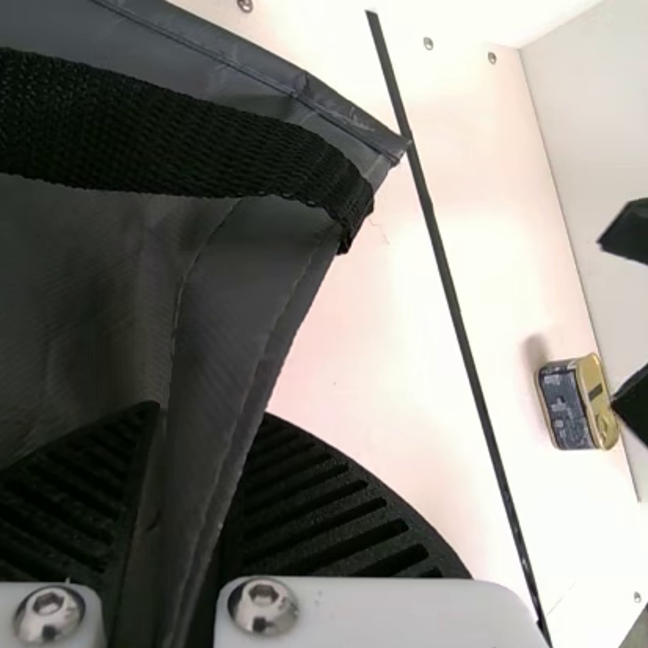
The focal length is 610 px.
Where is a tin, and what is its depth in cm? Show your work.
Position in the image: (565, 405)
Opposite edges: (562, 359), (591, 449)
Size in the image = sqrt((591 - 562)^2 + (449 - 359)^2) = 95 px
Actual size: about 9.6 cm
Depth = focal length * actual size / size in the image = 610 * 9.6 / 95 = 61.6 cm
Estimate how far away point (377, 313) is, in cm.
49.3
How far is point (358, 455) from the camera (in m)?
0.454
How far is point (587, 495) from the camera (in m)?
0.675
